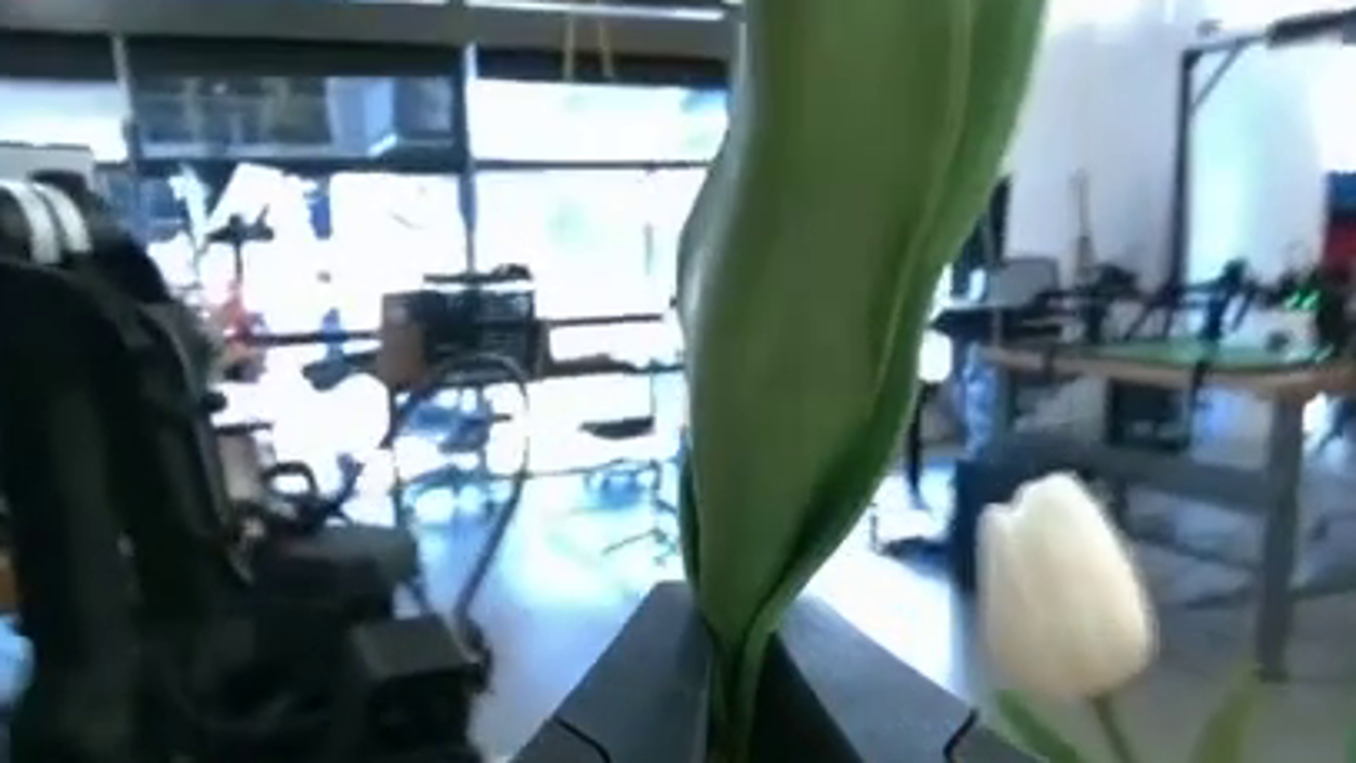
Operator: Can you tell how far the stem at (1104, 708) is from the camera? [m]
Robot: 0.233 metres
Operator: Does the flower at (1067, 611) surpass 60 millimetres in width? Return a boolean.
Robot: false
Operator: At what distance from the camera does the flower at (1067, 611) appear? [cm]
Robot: 22.2 centimetres
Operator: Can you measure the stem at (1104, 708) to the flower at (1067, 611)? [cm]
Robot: 2.7 centimetres
